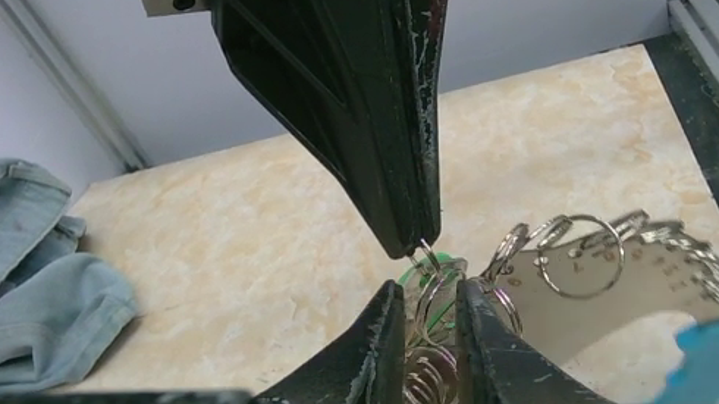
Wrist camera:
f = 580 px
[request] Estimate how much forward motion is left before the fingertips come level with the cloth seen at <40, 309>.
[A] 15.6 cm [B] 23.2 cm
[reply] [A] 15.6 cm
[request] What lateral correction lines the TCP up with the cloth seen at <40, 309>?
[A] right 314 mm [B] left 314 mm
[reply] [B] left 314 mm
